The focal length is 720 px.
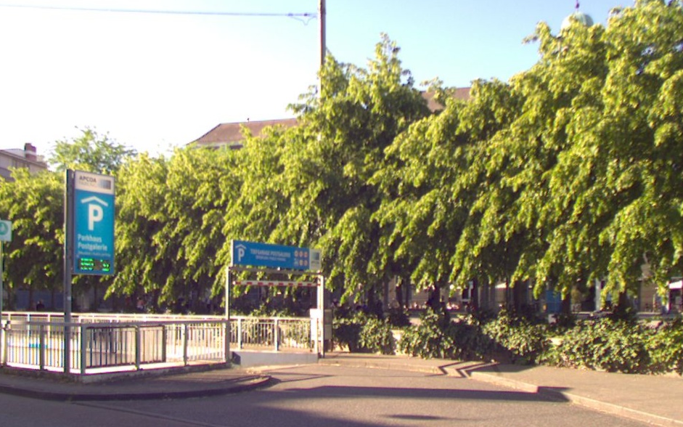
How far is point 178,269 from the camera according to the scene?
89.4 ft

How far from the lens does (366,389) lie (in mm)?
13003

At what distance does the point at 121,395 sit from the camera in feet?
37.2

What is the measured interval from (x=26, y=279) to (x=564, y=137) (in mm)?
26214

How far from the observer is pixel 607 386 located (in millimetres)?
12762

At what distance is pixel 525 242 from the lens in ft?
54.0

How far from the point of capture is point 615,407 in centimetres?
1070

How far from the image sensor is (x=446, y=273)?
18467mm

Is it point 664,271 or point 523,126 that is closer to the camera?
point 664,271

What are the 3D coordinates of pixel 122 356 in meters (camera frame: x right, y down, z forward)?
(-4.24, 2.67, 13.47)

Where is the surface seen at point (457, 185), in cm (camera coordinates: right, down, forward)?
(260, -59, 1718)

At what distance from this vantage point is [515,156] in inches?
656

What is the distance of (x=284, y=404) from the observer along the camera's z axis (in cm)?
1119

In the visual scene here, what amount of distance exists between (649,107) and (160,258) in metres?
18.3

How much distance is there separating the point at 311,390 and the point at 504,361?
6.10 meters

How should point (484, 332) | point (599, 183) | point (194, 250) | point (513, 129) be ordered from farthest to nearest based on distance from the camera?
point (194, 250) > point (484, 332) > point (513, 129) > point (599, 183)

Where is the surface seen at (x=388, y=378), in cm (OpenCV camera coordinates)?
(97, 332, 1494)

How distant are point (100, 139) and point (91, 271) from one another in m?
45.5

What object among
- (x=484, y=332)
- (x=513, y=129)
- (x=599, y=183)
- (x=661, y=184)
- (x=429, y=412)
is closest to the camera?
(x=429, y=412)

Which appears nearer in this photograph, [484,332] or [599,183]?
[599,183]

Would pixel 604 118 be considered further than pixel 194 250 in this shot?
No

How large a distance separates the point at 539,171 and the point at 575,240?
69.7 inches

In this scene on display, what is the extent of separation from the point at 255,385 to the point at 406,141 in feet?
25.0
